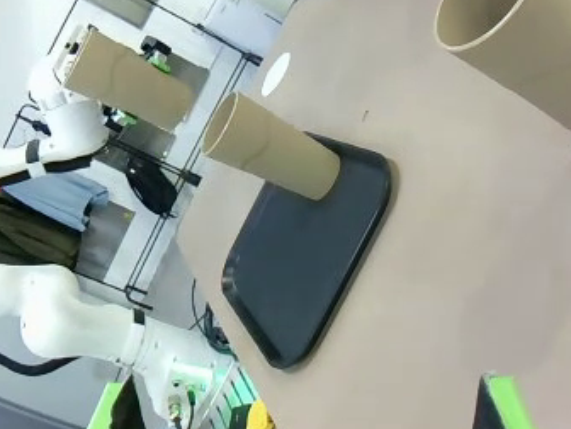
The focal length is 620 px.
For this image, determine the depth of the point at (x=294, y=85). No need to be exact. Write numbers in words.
One hundred four centimetres
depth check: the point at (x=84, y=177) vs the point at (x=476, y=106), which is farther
The point at (x=84, y=177)
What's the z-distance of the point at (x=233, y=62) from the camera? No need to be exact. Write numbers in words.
Four hundred fifty-seven centimetres
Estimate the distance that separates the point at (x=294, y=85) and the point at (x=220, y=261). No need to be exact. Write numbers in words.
Thirty-two centimetres
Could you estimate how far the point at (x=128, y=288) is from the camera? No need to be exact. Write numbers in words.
Four hundred seventy centimetres
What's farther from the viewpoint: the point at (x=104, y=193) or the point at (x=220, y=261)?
The point at (x=104, y=193)
